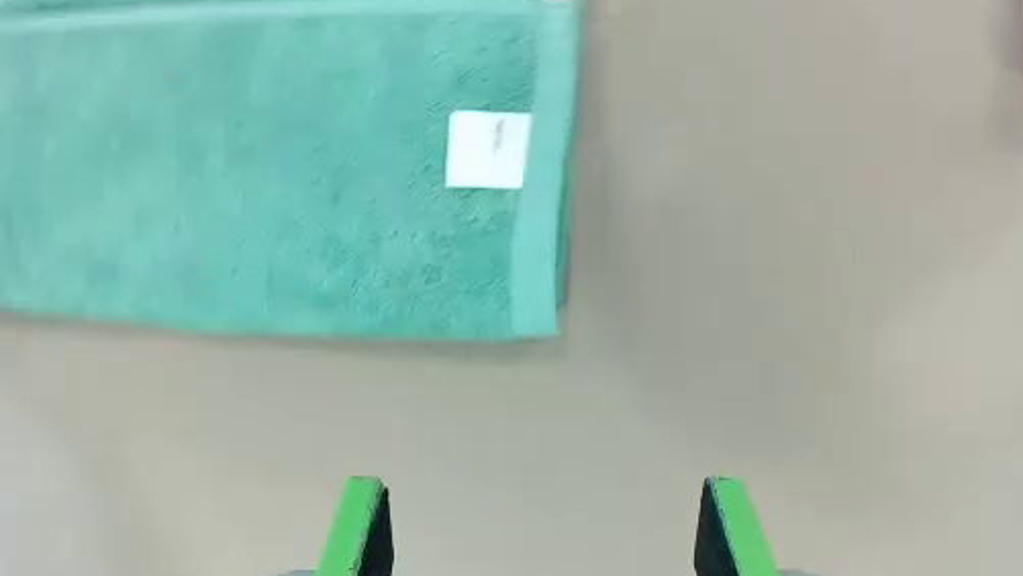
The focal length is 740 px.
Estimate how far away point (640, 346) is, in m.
0.33
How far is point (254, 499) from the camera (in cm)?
35.2
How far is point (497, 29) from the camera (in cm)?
30.1
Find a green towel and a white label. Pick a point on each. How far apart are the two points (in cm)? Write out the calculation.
Green towel: at (199, 113), depth ~ 31.3 cm
White label: at (489, 141), depth ~ 30.8 cm
Difference across the image ~ 13.7 cm
Depth difference = 31.3 - 30.8 = 0.5 cm
Straight-line distance = sqrt(difference across the image**2 + depth difference**2) = sqrt(13.7**2 + 0.5**2) = 13.7 cm
